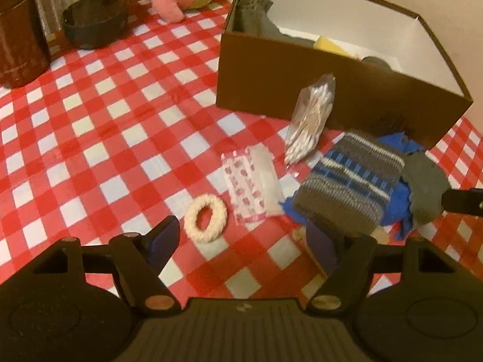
Answer false or true: the white scrunchie would be the shorter one if set beside the brown box located at [420, 98].

True.

When the knit sock located at [350, 184] is spotted after the white scrunchie during a straight side-to-side glance across the photo, toward which side, left or right, is the glance moving?

Right.

In the camera's image, would moving the knit sock located at [350, 184] straight to the right head it toward the white scrunchie?

No.

Suppose the picture is shown in a mirror. Does the brown box located at [420, 98] then appear on the left?

Yes.

Would the centre of the photo get closer to the brown box located at [420, 98] if the brown box located at [420, 98] were nudged slightly leftward?

Yes.

